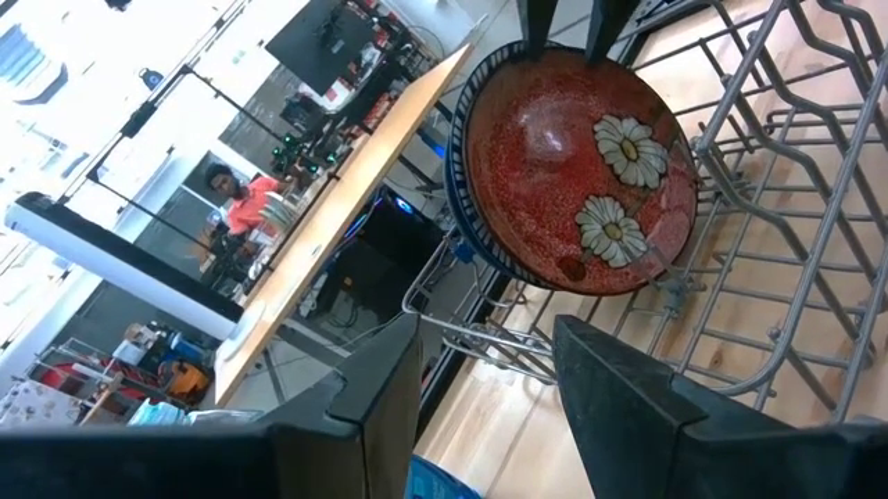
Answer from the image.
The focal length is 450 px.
Input: On screen, relative to the red plate near 580,175, is the rack near 766,297 up or down?
A) down
B) up
Output: A)
Input: Left or right: which way does the rack near 766,297 travel to reach the red plate near 580,175 in this shot?
A) left
B) right
Output: A)
Input: Does pushing the gripper 430 mm ahead make its fingertips undershoot the rack near 766,297?
A) Yes
B) No
Output: B)
